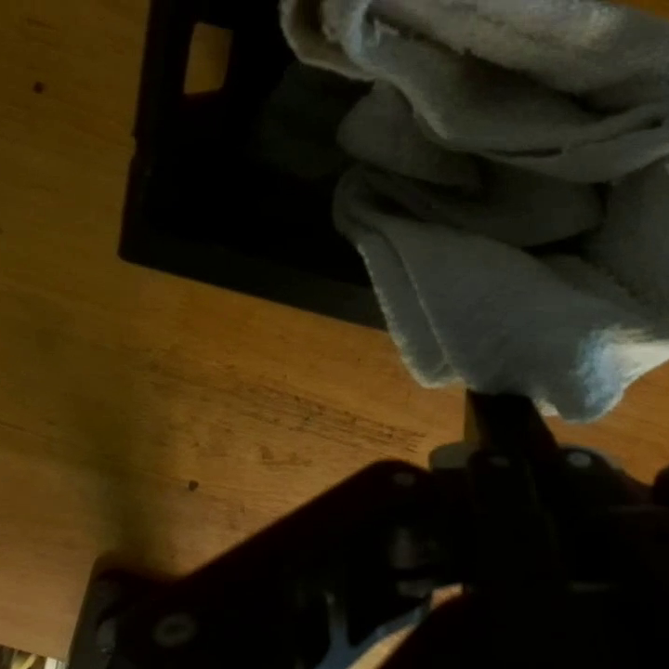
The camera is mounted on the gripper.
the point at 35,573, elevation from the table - 0 cm
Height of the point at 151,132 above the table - 13 cm
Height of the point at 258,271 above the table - 14 cm
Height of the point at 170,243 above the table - 14 cm
